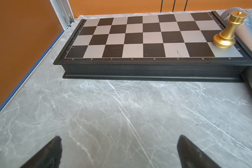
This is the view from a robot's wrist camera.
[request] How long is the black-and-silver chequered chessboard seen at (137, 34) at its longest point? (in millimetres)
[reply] Looks like 312 millimetres.
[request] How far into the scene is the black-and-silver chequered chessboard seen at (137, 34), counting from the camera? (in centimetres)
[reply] I'd say 24 centimetres.
